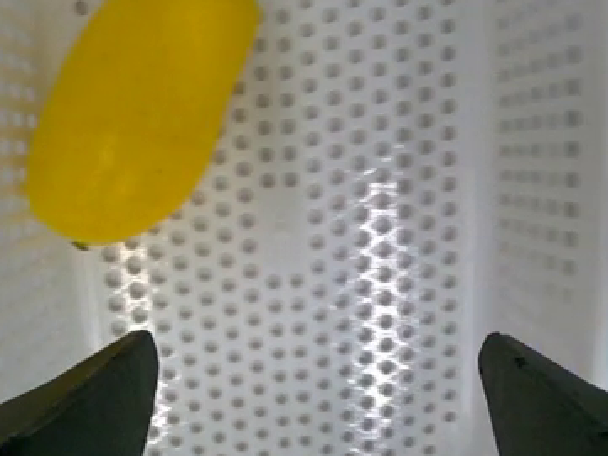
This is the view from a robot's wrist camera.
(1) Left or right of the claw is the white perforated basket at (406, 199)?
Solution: Right.
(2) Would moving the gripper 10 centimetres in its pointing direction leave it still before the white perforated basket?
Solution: Yes.
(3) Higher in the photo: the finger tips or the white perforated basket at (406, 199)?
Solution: The white perforated basket at (406, 199).
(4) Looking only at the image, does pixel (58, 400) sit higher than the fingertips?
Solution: No.
